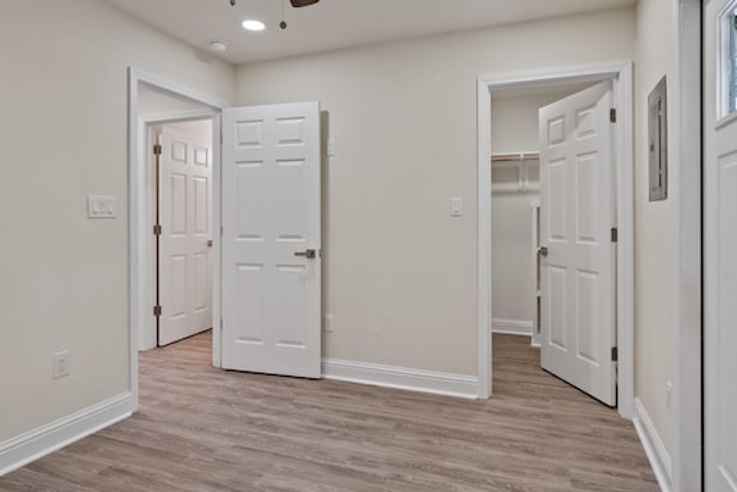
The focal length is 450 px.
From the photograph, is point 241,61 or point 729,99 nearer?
point 729,99

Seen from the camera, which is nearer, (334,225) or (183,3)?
(183,3)

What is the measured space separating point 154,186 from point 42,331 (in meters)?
2.24

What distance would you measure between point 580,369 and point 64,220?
327cm

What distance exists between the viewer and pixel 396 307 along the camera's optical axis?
10.6ft

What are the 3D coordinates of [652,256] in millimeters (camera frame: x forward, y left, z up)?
(2241, -1423, -53)

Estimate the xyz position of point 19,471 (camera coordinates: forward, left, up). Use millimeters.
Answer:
(2179, 1622, -1046)

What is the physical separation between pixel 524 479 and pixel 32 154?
2806mm

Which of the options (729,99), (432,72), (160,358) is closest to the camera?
(729,99)

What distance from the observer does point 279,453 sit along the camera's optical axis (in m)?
2.29

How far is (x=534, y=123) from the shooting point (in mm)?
4645

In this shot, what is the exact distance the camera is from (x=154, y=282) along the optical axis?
433cm

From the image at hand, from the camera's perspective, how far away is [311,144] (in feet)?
10.9

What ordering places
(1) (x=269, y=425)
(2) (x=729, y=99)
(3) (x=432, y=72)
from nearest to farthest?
(2) (x=729, y=99) < (1) (x=269, y=425) < (3) (x=432, y=72)

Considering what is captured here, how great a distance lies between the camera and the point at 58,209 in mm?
2411

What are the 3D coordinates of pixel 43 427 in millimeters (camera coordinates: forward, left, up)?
(2359, 1638, -918)

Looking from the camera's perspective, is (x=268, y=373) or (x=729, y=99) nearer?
(x=729, y=99)

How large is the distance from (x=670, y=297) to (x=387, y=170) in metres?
1.90

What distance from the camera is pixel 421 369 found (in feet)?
10.4

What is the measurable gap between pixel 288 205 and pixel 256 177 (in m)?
0.35

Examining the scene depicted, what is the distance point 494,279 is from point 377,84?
257cm

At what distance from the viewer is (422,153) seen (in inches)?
123

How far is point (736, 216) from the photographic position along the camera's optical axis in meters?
1.47
